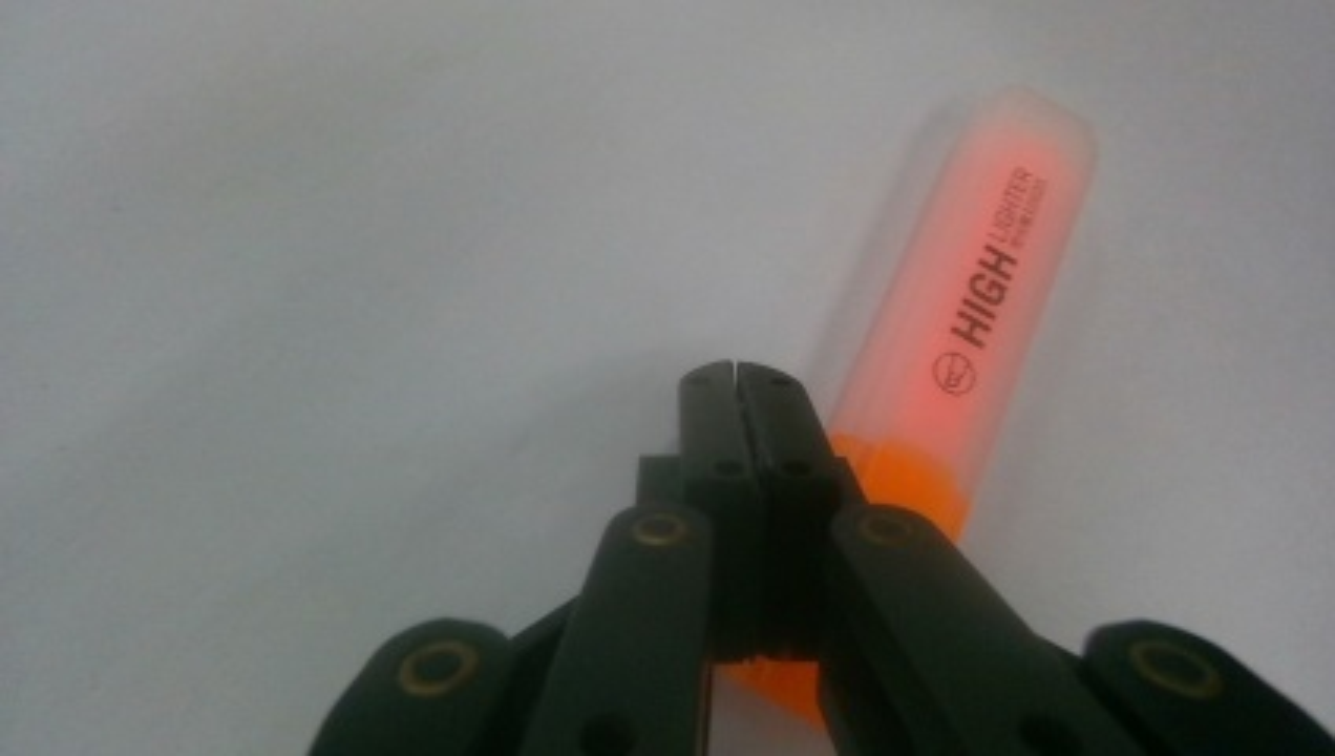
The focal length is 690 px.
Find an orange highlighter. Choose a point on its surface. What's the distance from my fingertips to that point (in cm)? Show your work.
Where the fingertips would meet: pixel (726, 423), depth ≈ 11.4 cm
Orange highlighter: pixel (914, 423), depth ≈ 11.0 cm
Forward = object depth - fingertip depth = 11.0 - 11.4 = -0.4 cm
Right of the fingertips ≈ 3.0 cm
Down from the fingertips ≈ 0.0 cm
Total distance = sqrt(forward^2 + right^2 + down^2) = sqrt((-0.4)^2 + 3.0^2 + 0.0^2) = 3.0 cm
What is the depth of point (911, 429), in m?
0.109
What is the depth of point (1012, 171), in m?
0.125
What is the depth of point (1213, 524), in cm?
12.5
